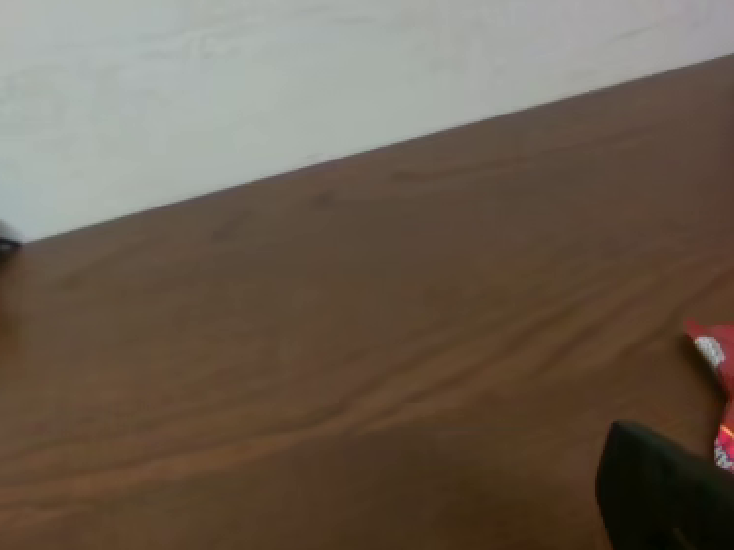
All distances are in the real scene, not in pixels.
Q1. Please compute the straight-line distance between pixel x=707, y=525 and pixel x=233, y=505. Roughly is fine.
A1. Just about 0.26 metres.

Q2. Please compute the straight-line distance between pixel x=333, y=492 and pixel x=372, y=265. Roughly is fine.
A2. Just about 0.19 metres.

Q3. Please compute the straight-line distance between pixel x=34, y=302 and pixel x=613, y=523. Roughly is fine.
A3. Just about 0.50 metres.

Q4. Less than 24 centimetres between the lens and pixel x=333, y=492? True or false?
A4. False

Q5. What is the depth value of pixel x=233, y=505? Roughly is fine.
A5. Approximately 0.30 metres.

